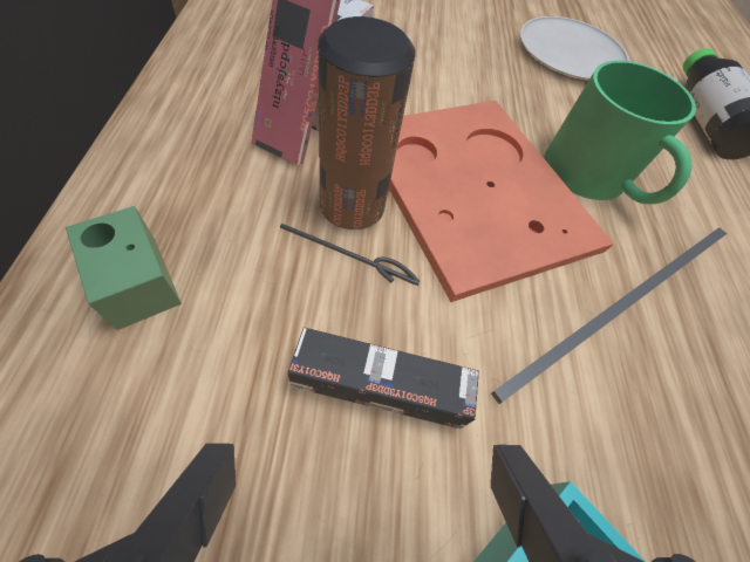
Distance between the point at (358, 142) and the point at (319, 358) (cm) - 13.0 cm
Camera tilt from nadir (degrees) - 32°
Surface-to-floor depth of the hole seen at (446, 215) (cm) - 0.4 cm
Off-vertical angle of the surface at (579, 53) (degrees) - 90°
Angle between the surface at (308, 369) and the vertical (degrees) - 89°
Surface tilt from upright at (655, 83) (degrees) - 0°
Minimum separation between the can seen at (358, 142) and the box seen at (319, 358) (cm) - 9.8 cm
